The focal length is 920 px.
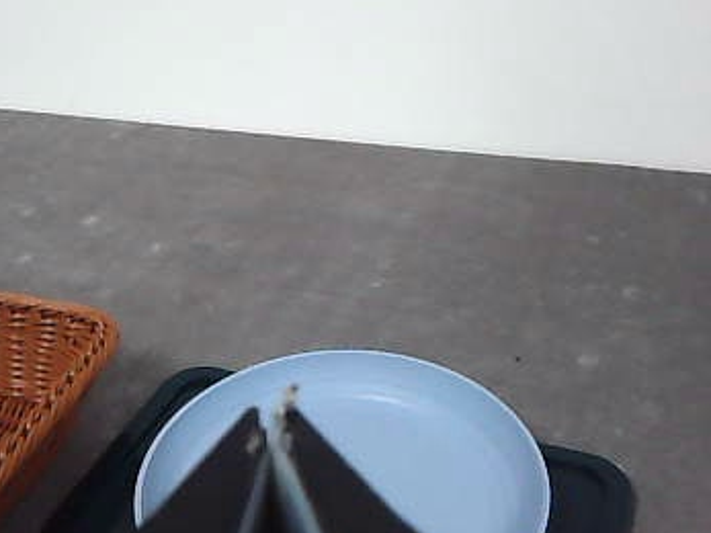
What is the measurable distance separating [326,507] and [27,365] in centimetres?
47.7

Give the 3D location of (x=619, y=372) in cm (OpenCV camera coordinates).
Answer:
(15.4, 6.2, 56.1)

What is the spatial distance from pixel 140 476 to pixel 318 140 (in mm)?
465

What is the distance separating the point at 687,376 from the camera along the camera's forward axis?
1.824ft

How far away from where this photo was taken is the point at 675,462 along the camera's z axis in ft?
1.633

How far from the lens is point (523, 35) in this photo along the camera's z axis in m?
0.758

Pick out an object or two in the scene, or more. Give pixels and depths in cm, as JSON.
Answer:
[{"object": "plate", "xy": [419, 464], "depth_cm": 48.4}]

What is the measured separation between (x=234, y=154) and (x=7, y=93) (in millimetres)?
288

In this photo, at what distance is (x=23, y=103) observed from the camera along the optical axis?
0.941 metres

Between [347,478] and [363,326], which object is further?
[363,326]

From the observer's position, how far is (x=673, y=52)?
2.398 feet

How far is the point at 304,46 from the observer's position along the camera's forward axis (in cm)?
81.8

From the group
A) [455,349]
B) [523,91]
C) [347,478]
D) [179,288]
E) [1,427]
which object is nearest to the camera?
[347,478]

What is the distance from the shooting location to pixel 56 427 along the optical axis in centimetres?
46.4

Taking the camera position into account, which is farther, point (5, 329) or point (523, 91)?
point (523, 91)

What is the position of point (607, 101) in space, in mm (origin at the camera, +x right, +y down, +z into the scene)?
(201, -133, 765)

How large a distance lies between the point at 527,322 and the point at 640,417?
0.101 m

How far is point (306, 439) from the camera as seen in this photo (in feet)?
0.386
